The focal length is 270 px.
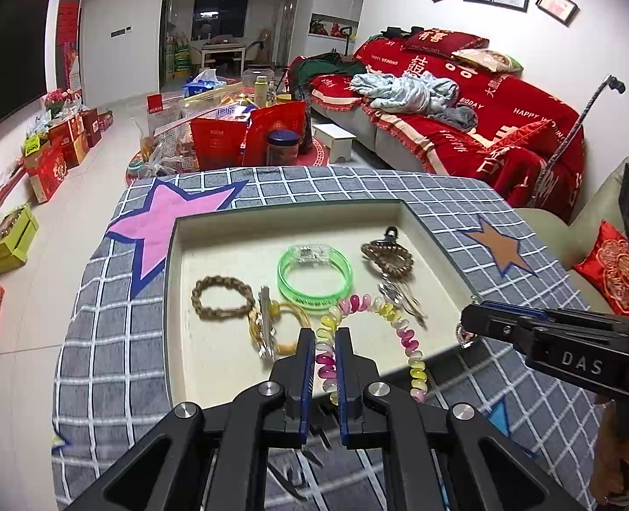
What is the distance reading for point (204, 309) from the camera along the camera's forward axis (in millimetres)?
229

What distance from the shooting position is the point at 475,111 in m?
1.34

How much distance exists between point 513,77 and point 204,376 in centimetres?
207.4

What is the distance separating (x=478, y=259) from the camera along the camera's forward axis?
343 millimetres

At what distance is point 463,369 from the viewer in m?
0.22

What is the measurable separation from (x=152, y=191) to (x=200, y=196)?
0.277 ft

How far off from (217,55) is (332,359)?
606.5 cm

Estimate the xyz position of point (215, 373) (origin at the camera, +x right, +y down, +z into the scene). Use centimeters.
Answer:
(-8.0, 9.3, 19.4)

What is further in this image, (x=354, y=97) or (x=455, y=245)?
(x=354, y=97)

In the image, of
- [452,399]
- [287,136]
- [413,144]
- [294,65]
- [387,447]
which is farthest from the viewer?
[294,65]

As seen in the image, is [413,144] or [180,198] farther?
[413,144]

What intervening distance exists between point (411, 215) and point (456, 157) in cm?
92.4

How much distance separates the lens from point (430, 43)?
1505 millimetres

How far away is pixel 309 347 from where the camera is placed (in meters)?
0.10

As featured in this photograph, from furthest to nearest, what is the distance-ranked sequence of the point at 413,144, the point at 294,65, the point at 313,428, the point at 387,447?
the point at 294,65
the point at 413,144
the point at 313,428
the point at 387,447

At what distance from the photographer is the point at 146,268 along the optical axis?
0.26 m

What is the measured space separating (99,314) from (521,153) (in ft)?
3.91

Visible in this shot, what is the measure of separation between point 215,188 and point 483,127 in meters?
1.65

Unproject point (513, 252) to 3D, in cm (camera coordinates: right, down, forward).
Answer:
(33.9, -0.8, 37.3)

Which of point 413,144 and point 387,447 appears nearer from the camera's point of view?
point 387,447

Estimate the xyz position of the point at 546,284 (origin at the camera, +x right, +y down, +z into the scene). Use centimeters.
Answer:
(38.7, 4.3, 32.8)

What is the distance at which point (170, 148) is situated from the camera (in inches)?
26.71

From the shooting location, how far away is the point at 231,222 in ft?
0.97
